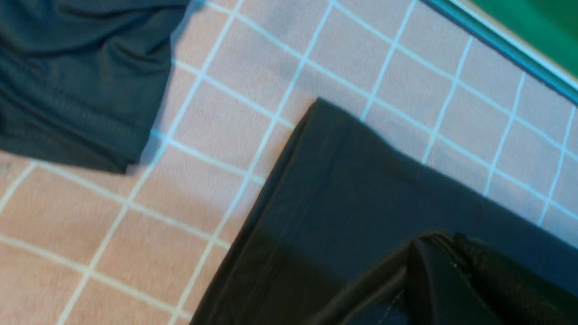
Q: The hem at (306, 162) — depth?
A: 23.3 cm
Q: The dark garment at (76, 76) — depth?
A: 20.4 cm
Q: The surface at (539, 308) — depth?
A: 8.6 cm
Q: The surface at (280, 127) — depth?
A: 23.5 cm
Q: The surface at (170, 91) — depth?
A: 22.1 cm
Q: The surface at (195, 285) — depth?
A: 21.3 cm
